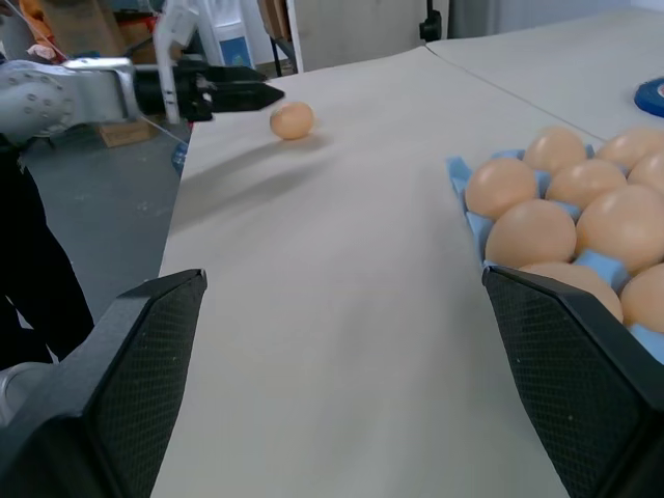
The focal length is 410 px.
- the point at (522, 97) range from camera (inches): 18
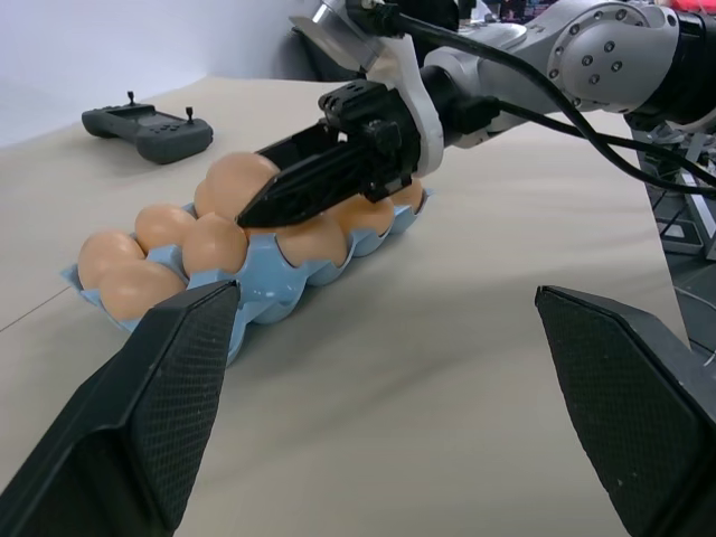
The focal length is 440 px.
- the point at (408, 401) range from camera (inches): 8
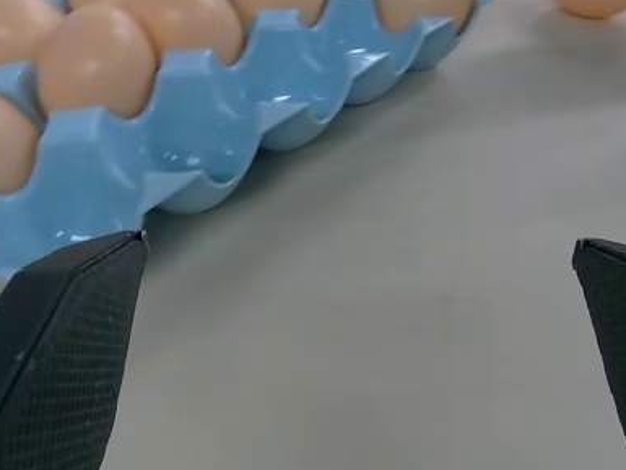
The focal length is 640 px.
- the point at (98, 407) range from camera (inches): 3
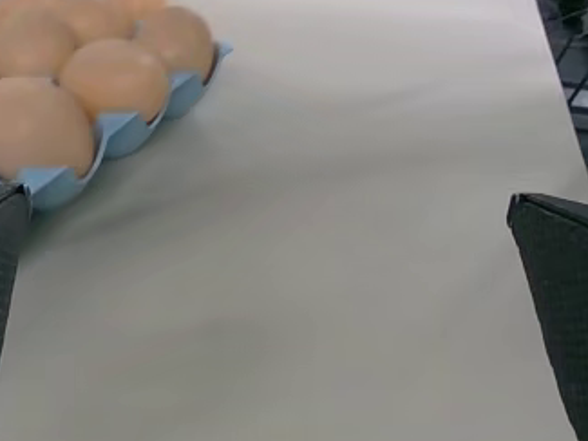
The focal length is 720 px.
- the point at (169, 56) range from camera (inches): 12
